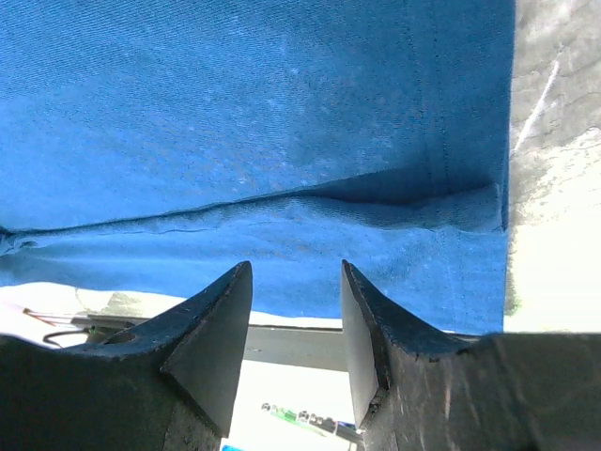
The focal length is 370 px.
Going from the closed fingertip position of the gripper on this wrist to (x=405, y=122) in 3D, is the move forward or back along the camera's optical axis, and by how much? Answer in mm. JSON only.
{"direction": "back", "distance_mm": 23}

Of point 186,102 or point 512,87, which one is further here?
point 186,102

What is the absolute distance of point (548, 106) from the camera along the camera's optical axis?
10.9cm

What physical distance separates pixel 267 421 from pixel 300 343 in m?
0.78

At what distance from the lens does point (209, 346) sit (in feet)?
0.29

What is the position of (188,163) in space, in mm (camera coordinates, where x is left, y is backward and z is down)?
(59, -180, -29)

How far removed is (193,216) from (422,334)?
0.17m

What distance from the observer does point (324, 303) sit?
0.25 m

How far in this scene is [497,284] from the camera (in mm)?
181

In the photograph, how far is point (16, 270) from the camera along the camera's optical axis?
42.0 centimetres

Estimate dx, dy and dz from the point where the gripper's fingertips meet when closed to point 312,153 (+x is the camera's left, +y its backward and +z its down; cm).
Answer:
(-0.7, -0.2, -4.7)

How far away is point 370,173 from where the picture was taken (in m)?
0.15

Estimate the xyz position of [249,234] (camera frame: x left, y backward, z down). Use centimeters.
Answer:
(3.5, -21.8, 0.6)

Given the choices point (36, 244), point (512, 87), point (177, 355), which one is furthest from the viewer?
point (36, 244)

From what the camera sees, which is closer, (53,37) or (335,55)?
(335,55)

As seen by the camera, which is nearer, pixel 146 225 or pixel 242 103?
pixel 242 103

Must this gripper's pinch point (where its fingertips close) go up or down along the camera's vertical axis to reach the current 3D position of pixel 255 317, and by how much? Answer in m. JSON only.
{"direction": "down", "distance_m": 0.072}

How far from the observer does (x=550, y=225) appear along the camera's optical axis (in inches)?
5.89

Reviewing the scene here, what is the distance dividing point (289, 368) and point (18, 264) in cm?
34.7

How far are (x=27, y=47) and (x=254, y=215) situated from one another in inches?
4.58

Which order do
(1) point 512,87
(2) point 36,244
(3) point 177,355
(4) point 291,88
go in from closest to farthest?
(3) point 177,355
(1) point 512,87
(4) point 291,88
(2) point 36,244

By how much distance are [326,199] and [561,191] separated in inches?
3.57

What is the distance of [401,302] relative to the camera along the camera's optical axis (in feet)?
0.72

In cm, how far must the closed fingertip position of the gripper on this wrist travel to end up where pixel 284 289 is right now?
11.3

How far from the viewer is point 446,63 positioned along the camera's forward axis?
105 mm

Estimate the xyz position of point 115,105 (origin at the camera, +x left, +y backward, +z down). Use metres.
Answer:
(0.084, -0.159, -0.051)

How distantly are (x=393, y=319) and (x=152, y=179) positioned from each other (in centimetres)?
16.2
